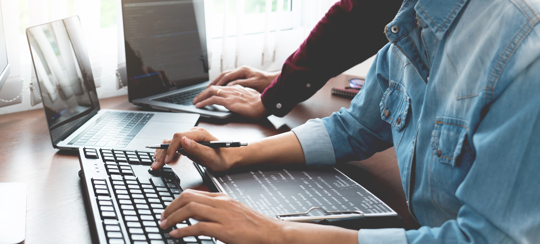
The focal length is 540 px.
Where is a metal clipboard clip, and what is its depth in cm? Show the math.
Position in the image: (320, 217)
Edges: (276, 216), (363, 213)
Size in pixels = √((363 - 276)² + (216 - 213)²) = 87 px
Physical size ≈ 10.7 cm
Depth = focal length · physical size / size in pixels = 540 · 10.7 / 87 = 66.4 cm
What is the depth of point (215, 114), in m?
1.051
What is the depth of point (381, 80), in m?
0.828
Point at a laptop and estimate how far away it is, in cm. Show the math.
Position in the image: (83, 97)
Edges: (26, 36), (144, 146)
Size in pixels = √((144 - 26)² + (146 - 36)²) = 161 px
Physical size ≈ 27.3 cm
Depth = focal length · physical size / size in pixels = 540 · 27.3 / 161 = 91.6 cm
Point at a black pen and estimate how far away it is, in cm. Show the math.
Position in the image: (205, 143)
Edges: (148, 146), (246, 143)
Size in pixels = √((246 - 148)² + (146 - 143)²) = 98 px
Physical size ≈ 14.2 cm
Depth = focal length · physical size / size in pixels = 540 · 14.2 / 98 = 78.2 cm
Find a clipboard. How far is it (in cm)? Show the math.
Position in the image: (301, 213)
Edges: (202, 176), (399, 218)
Size in pixels = √((399 - 202)² + (218 - 176)²) = 201 px
Physical size ≈ 25.1 cm
Depth = focal length · physical size / size in pixels = 540 · 25.1 / 201 = 67.4 cm
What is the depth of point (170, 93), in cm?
116.6
